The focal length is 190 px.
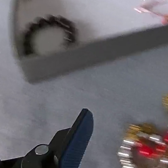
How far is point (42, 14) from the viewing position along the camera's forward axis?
275 millimetres

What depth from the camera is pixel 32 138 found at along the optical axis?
16.5cm

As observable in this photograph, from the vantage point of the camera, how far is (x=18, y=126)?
0.172m

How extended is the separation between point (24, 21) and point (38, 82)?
118mm

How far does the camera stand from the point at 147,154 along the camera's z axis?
14.3cm

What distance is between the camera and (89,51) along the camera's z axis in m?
0.189

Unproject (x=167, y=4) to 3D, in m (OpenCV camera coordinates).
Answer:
(0.134, -0.133, 0.277)

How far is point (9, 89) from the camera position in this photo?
0.197 metres

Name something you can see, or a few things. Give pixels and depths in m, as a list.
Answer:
- box lid (114,50): 0.199 m

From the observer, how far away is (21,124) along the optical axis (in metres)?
0.173

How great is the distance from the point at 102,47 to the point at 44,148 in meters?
0.130

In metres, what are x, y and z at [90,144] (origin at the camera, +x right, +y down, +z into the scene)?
(0.004, 0.051, 0.157)

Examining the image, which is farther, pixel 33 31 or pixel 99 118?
pixel 33 31

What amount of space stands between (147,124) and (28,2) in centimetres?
27.0

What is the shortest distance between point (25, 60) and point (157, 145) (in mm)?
135

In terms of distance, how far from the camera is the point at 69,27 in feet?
0.784

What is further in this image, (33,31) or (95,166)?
(33,31)

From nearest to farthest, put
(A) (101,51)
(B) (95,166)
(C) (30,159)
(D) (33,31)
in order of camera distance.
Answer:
(C) (30,159) < (B) (95,166) < (A) (101,51) < (D) (33,31)
